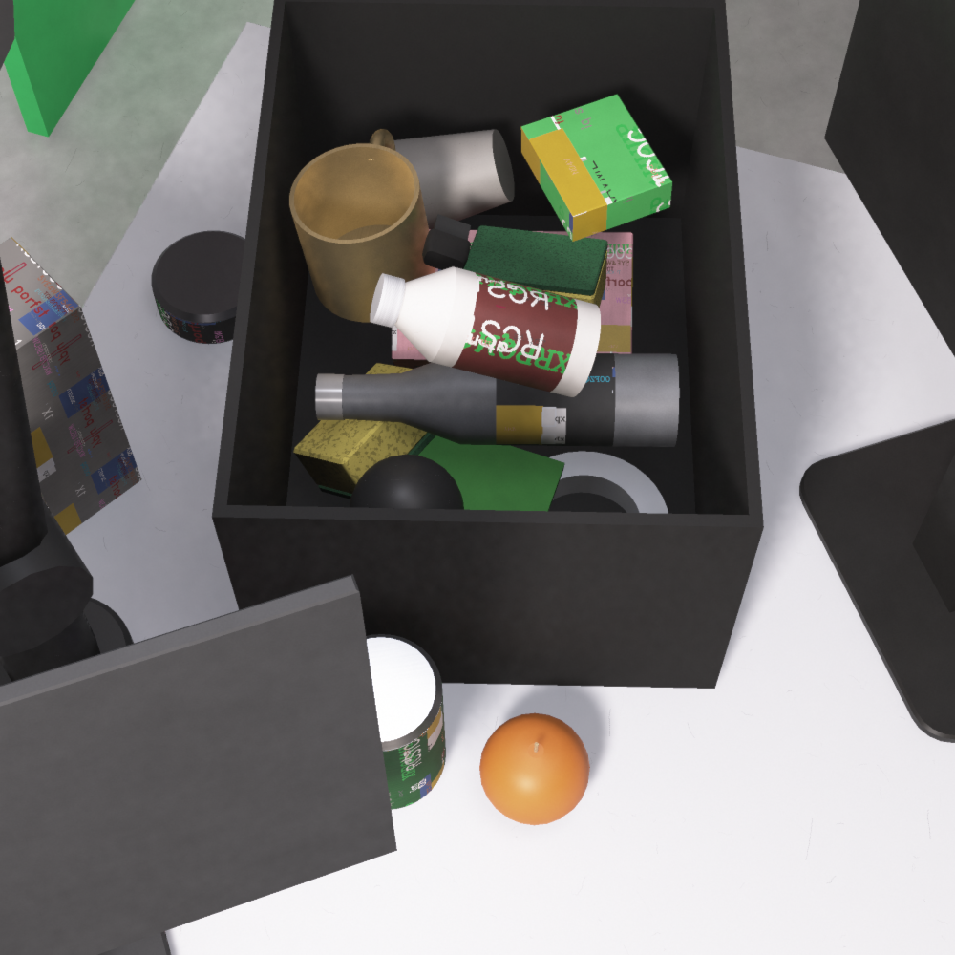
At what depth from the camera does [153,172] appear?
225.4 cm

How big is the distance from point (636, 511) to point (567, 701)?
141mm

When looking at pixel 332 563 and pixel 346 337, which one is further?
pixel 346 337

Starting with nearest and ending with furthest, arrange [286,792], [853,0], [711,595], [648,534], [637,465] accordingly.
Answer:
1. [286,792]
2. [648,534]
3. [711,595]
4. [637,465]
5. [853,0]

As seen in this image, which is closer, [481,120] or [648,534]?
[648,534]

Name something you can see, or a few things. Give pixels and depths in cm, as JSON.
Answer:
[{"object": "mug", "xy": [359, 209], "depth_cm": 113.1}]

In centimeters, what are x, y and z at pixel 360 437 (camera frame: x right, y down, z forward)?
(-7.6, -2.6, 107.6)

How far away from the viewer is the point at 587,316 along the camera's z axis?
3.264 ft

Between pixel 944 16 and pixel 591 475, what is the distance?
1.234 feet

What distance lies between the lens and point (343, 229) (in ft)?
3.740

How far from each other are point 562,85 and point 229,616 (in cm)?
65.7

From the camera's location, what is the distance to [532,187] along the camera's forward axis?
4.118ft

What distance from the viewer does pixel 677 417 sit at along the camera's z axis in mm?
1041

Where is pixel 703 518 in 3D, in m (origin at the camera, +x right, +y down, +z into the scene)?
(0.123, 0.022, 0.899)

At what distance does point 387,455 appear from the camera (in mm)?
1087

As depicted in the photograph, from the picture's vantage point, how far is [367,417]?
1.067 meters

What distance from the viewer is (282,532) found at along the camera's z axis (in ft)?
2.998

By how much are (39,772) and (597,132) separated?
0.622 m
